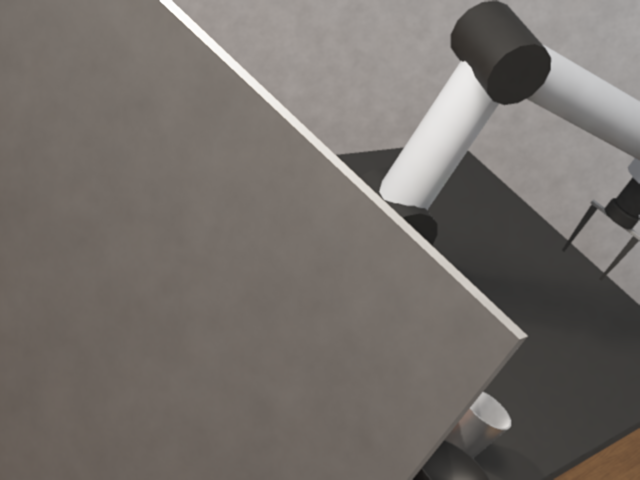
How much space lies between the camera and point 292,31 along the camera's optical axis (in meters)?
5.080

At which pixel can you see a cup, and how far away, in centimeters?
(480,425), 229.9 centimeters

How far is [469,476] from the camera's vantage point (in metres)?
2.248

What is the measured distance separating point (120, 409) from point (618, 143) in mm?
1110

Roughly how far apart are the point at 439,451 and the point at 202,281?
0.636 metres

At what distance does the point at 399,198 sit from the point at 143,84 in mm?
788

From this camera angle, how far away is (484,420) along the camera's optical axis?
237.4cm

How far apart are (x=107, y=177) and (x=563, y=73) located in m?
0.900

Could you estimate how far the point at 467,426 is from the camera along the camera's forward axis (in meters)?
2.309

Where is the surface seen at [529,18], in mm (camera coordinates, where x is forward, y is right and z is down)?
(5177, 677, -715)

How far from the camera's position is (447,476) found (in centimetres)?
225.0

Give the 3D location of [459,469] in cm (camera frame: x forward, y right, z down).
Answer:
(225.4, 19.6, 32.3)

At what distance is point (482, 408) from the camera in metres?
2.373

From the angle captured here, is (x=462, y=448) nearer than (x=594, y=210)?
Yes

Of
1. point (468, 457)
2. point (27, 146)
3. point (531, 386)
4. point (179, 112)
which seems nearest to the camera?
point (179, 112)

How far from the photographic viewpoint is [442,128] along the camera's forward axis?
2.418m

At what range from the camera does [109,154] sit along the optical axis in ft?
5.888
